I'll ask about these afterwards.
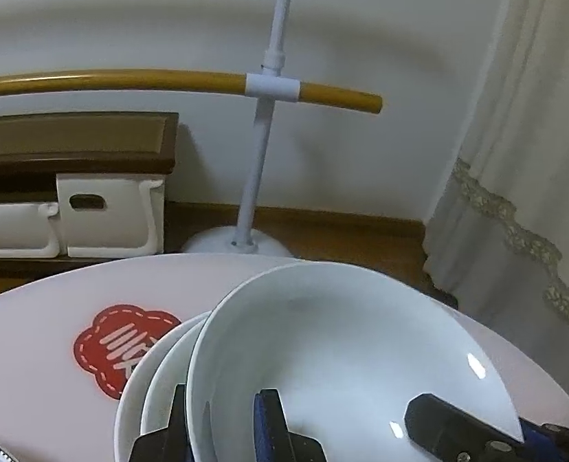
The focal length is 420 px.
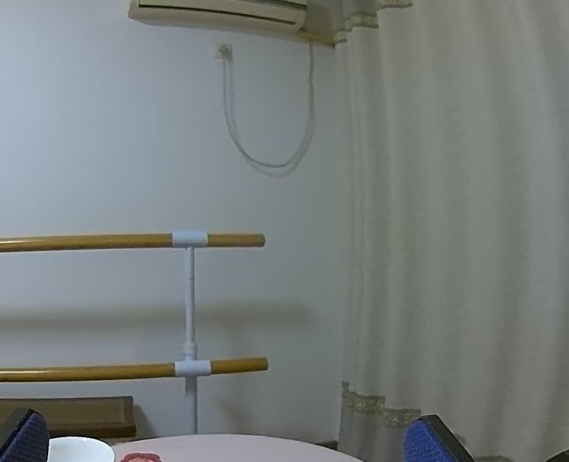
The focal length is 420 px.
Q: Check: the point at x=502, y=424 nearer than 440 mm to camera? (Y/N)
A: N
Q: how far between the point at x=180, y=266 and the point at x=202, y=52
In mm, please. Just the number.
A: 1001
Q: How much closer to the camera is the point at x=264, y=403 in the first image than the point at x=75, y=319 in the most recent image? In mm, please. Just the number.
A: 1454
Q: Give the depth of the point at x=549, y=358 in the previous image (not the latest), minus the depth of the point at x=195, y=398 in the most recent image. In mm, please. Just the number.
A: -557
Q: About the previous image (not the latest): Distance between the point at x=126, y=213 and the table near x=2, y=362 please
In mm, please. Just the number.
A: 913
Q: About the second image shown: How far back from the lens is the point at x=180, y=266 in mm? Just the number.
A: 1752
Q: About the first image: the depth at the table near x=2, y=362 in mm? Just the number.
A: 210
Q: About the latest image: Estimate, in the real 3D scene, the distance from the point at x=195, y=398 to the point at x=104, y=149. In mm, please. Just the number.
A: 1087
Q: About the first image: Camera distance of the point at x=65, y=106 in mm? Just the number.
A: 1190
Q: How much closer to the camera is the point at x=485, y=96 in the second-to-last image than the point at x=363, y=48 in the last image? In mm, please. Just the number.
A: 396
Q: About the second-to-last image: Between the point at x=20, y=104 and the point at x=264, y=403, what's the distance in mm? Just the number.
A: 1404
